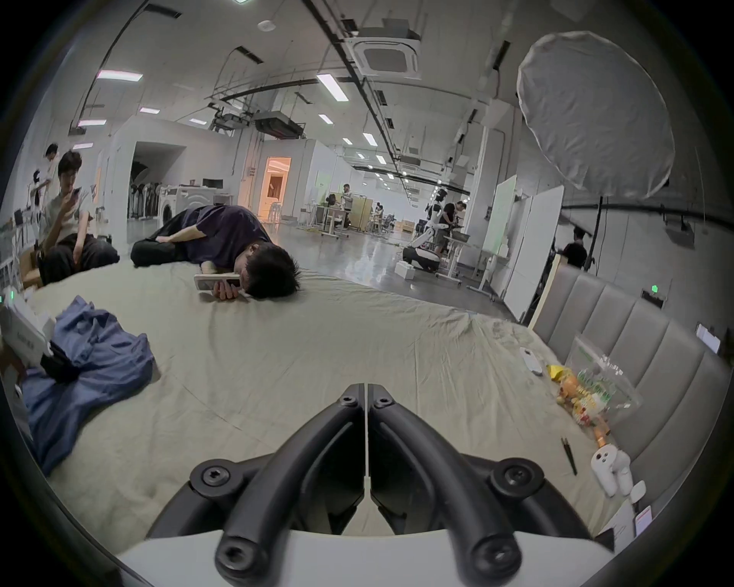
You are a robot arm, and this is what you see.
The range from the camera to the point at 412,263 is 389.0 cm.
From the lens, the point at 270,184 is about 656.5 cm away.
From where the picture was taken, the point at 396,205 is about 667.5 cm away.
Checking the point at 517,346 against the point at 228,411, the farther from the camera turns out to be the point at 517,346.
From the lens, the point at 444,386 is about 42.9 cm away.
